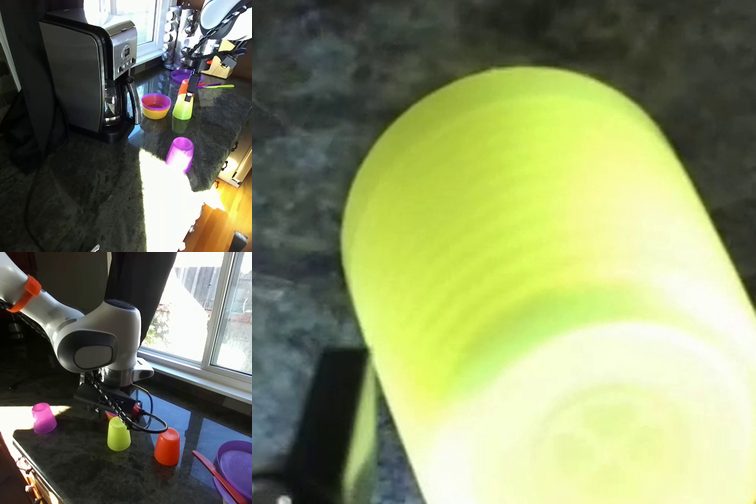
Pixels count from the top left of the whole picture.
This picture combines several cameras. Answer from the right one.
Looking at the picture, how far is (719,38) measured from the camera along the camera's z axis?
0.754 feet

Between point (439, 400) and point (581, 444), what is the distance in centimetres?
2.1

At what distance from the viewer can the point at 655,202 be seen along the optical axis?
18.3 cm

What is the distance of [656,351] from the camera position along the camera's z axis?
154 millimetres

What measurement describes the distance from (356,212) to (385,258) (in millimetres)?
28

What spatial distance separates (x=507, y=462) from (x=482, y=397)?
0.43 inches

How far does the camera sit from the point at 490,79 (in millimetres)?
219

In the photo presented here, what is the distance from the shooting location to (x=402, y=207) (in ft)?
0.648

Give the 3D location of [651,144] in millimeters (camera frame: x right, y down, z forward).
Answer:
(27, -20, 209)

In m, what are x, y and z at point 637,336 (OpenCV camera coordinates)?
(0.018, 0.012, 0.153)

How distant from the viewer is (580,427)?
15.7 cm

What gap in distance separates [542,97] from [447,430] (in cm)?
7.7

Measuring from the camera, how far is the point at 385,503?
0.263m

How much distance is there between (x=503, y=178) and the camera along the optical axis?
185 millimetres
